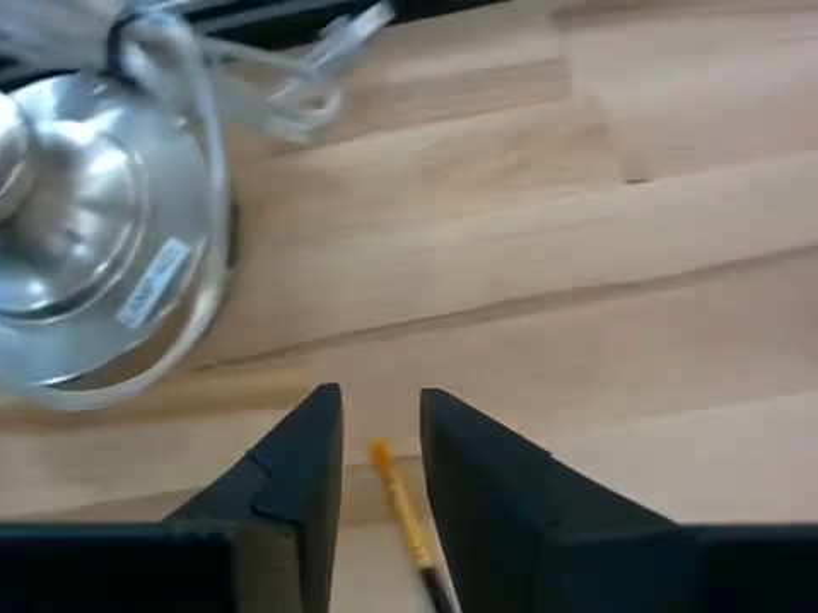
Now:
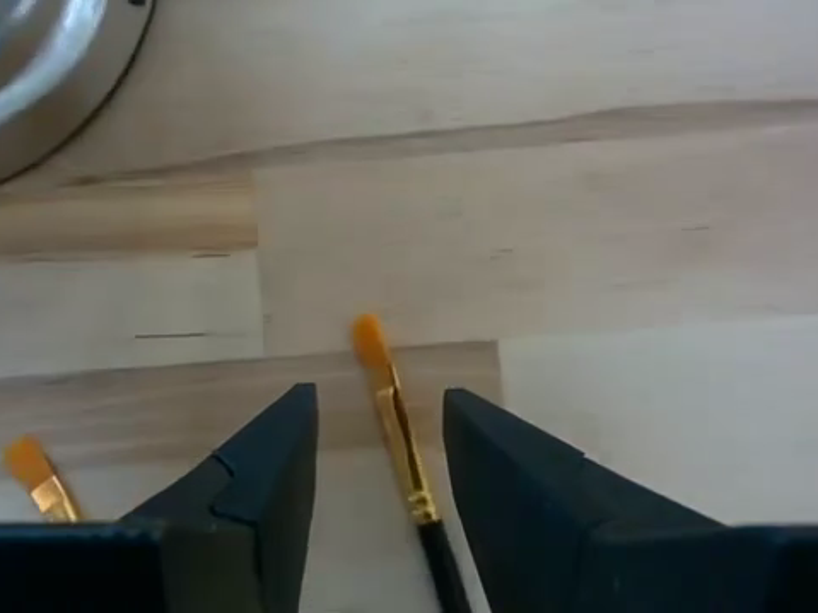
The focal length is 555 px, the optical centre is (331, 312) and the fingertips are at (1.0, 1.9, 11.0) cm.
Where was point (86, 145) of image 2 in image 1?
[203, 346]
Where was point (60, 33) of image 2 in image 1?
[202, 305]
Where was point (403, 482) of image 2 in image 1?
[407, 542]
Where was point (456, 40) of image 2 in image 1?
[428, 262]
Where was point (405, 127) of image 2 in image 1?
[401, 318]
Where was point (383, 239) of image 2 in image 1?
[386, 391]
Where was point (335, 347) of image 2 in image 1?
[361, 460]
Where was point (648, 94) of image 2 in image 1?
[548, 285]
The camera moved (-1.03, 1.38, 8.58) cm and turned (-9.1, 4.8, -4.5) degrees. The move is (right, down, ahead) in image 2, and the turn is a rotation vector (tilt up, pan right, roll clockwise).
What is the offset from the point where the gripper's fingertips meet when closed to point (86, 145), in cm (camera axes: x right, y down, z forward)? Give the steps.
In image 1: (203, 346)
Lens distortion: small
Without the rotation = (203, 346) rotated by (9.1, -4.8, 4.5) degrees = (153, 245)
Parallax in y = 245 - 145 = 100 px
Pixels from centre = 245 - 312 = -67 px
Depth = (focal length · move down - pixels from centre · move ahead) / parallax = (555 · 1.38 - (-67) · 8.58) / 100 = (765.9 - (-574.86)) / 100 = 1340.76 / 100 = 13.4 cm
Right of the camera = (x - centre x) · depth / focal length = (86 - 331) · 13.4 / 555 = -5.9 cm
Down from the camera = (y - centre y) · depth / focal length = (145 - 312) · 13.4 / 555 = -4.0 cm
From the fingertips = (right, down, depth) - fingertips = (-5.9, -4.0, 13.4) - (1.0, 1.9, 11.0) = (-6.9, -5.9, 2.4) cm
Between the fingers? no
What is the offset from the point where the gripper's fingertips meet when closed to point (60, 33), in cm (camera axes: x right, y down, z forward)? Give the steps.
In image 1: (202, 305)
Lens distortion: small
Without the rotation = (202, 305) rotated by (9.1, -4.8, 4.5) degrees = (154, 202)
Parallax in y = 202 - 33 = 169 px
Pixels from centre = 202 - 312 = -110 px
Depth = (focal length · move down - pixels from centre · move ahead) / parallax = (555 · 1.38 - (-110) · 8.58) / 169 = (765.9 - (-943.8)) / 169 = 1709.7 / 169 = 10.1 cm
Right of the camera = (x - centre x) · depth / focal length = (60 - 331) · 10.1 / 555 = -4.9 cm
Down from the camera = (y - centre y) · depth / focal length = (33 - 312) · 10.1 / 555 = -5.1 cm
From the fingertips = (right, down, depth) - fingertips = (-4.9, -5.1, 10.1) - (1.0, 1.9, 11.0) = (-5.9, -7.0, -0.9) cm
Between the fingers? no
